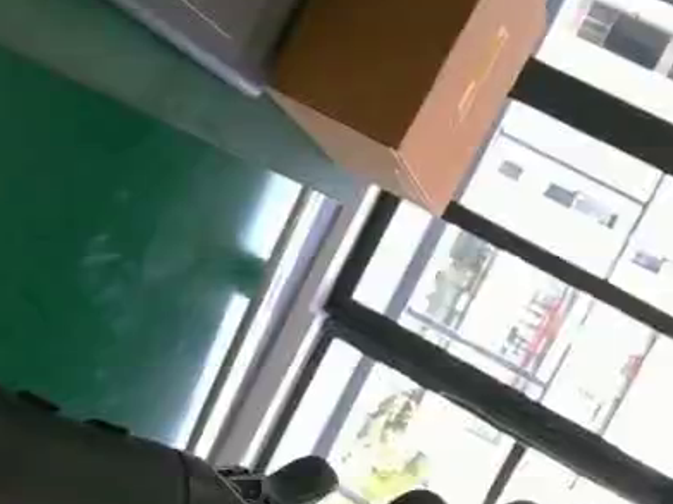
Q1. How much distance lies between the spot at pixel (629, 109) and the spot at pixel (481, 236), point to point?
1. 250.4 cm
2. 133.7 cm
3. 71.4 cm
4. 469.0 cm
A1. 3.

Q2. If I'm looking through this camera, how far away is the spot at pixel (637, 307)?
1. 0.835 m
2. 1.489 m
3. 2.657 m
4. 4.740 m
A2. 3.

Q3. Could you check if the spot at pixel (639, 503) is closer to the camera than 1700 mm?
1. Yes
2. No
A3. 2.

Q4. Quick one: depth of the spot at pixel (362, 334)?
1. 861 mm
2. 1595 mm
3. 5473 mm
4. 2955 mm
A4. 4.

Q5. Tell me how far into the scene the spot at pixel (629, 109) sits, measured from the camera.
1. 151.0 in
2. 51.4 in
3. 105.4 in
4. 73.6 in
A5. 3.

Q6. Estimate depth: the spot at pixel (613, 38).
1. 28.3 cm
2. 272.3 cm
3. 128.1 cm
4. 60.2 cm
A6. 2.

